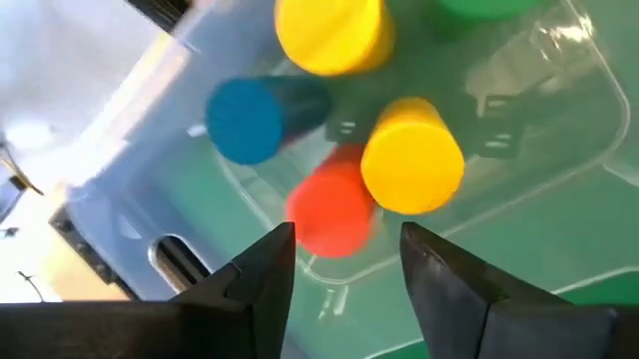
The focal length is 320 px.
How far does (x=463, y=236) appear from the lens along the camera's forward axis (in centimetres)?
16.4

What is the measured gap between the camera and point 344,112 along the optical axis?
0.519 feet

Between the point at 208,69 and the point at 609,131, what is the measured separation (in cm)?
18.4

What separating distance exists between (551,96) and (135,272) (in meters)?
0.263

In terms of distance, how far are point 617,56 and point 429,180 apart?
0.098 meters

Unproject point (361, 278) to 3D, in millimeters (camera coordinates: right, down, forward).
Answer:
(24, 57, 191)

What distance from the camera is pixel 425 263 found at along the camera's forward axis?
86 millimetres

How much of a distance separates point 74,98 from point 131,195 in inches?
2.88

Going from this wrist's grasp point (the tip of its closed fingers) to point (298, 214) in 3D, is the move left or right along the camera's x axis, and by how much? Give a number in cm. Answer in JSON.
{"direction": "left", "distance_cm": 1.8}

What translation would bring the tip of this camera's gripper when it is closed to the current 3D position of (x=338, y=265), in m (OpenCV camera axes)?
(0.000, 0.031, 0.083)

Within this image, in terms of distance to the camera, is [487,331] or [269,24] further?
[269,24]

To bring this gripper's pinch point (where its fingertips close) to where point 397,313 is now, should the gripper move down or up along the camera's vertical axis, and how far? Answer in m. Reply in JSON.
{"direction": "down", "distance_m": 0.059}

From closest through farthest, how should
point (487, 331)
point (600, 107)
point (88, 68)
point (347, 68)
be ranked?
point (487, 331) → point (347, 68) → point (600, 107) → point (88, 68)

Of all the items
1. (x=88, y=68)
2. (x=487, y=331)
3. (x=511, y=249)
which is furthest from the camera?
(x=88, y=68)

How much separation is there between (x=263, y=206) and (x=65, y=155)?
158mm

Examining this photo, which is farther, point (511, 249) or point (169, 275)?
point (169, 275)

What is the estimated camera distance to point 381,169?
0.097 m

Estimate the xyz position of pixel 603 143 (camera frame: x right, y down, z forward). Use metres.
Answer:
(0.117, -0.016, 0.133)

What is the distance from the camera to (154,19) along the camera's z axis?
0.531 ft

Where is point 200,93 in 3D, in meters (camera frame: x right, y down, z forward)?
(-0.065, -0.048, 0.173)

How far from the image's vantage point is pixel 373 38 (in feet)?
0.276

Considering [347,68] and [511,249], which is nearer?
[347,68]

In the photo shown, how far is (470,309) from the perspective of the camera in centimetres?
6.6

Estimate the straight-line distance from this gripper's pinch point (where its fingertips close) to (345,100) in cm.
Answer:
7.5

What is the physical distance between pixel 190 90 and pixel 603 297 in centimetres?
23.4

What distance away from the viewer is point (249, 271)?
0.069 m

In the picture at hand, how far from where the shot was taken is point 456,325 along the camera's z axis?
0.234ft
